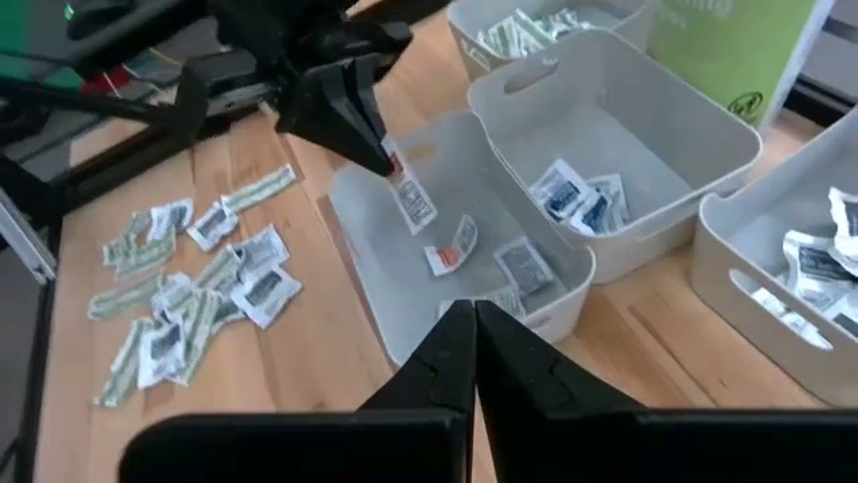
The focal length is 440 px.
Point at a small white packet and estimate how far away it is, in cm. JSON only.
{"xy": [445, 259], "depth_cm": 37.2}
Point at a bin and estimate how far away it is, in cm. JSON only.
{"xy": [469, 183], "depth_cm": 41.5}
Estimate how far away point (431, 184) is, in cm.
40.9
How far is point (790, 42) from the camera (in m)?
0.281
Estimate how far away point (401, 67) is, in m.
0.564
